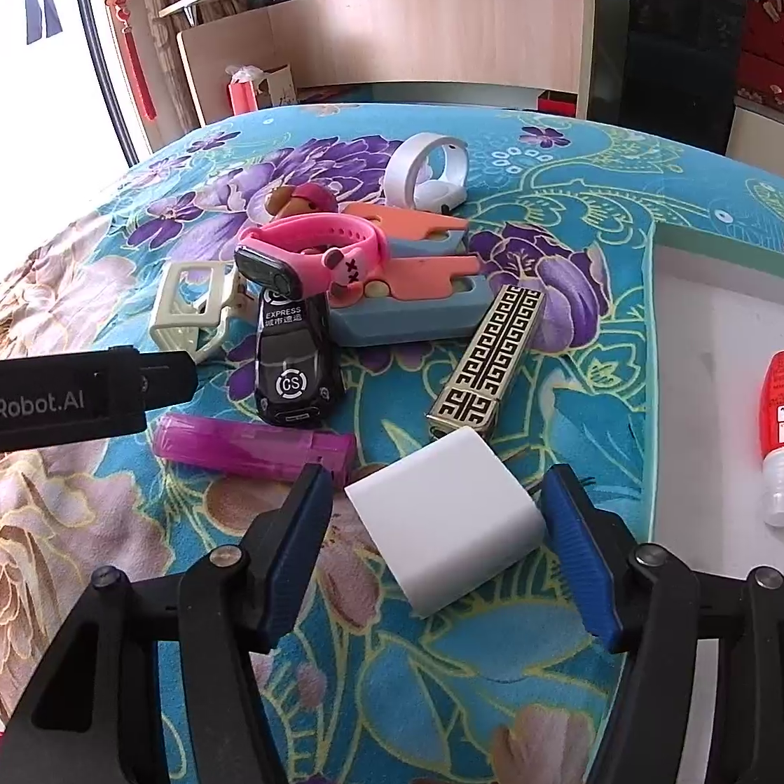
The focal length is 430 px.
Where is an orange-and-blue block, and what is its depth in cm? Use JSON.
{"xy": [414, 294], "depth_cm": 17.3}
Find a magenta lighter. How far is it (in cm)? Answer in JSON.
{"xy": [253, 443], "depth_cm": 14.1}
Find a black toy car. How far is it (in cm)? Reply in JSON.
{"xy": [291, 364], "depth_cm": 15.3}
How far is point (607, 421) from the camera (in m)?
0.15
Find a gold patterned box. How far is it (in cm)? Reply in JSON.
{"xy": [490, 364], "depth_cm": 15.6}
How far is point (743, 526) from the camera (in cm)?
11.3
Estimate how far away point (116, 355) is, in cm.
7.6
